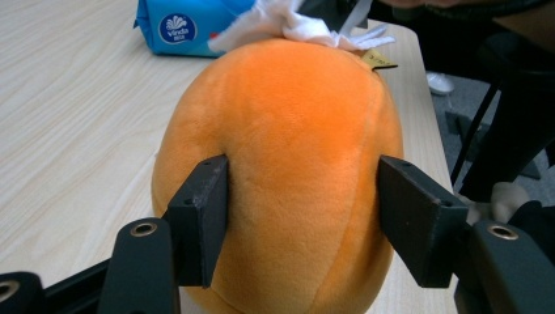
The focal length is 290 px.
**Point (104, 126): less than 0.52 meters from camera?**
yes

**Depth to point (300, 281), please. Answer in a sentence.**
The camera is 0.075 meters from point (300, 281).

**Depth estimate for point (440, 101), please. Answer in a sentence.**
The depth is 1.435 meters.

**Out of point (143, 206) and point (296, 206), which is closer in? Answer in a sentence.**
It looks like point (296, 206) is nearer.

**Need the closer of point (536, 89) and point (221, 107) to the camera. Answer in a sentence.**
The closer one is point (221, 107).

